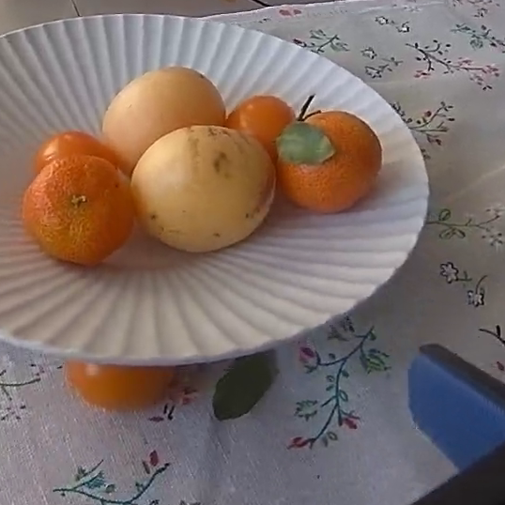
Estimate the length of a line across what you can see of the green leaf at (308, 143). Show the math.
True size ~ 2.0 cm
Edges: (277, 141), (333, 145)
Size in the image = sqrt((333 - 277)**2 + (145 - 141)**2) = 56 px
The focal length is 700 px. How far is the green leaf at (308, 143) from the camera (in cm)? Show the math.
Depth = focal length * true size / size in the image = 700 * 2.0 / 56 = 25.0 cm
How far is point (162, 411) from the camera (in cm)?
22.3
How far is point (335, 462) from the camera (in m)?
0.209
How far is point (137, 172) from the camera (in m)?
0.246
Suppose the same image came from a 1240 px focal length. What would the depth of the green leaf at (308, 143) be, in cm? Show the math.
Depth = focal length * true size / size in the image = 1240 * 2.0 / 56 = 44.3 cm
